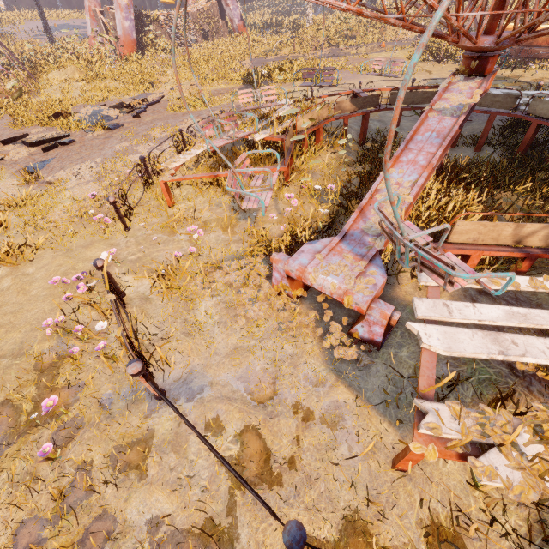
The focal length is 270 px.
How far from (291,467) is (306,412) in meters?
0.54

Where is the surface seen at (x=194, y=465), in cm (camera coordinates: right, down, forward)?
(-79, 187, 270)

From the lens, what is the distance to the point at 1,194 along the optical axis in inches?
321

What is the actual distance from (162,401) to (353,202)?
517cm

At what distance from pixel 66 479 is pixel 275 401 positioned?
7.27 ft

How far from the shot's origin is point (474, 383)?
307 centimetres

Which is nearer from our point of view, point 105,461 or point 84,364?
point 105,461

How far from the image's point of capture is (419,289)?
3.79 m

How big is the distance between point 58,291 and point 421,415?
5488 millimetres

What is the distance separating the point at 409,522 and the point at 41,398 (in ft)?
13.7

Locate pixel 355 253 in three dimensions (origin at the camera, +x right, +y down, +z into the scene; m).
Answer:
(1.10, -0.29, 3.73)

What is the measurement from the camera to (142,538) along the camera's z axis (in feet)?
7.88

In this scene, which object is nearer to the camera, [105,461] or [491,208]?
[105,461]

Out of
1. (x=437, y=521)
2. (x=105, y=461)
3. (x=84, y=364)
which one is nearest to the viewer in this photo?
(x=437, y=521)

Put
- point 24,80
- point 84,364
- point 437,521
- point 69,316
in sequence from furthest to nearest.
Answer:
1. point 24,80
2. point 69,316
3. point 84,364
4. point 437,521

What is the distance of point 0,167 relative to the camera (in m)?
9.76

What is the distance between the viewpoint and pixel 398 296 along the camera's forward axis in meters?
4.07

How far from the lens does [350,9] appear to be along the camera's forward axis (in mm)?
3941

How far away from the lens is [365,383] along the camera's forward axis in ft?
10.7

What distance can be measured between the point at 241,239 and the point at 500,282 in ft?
13.1

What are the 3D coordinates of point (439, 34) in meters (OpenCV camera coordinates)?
(2.69, -3.90, 4.46)

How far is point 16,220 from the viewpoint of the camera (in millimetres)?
6918
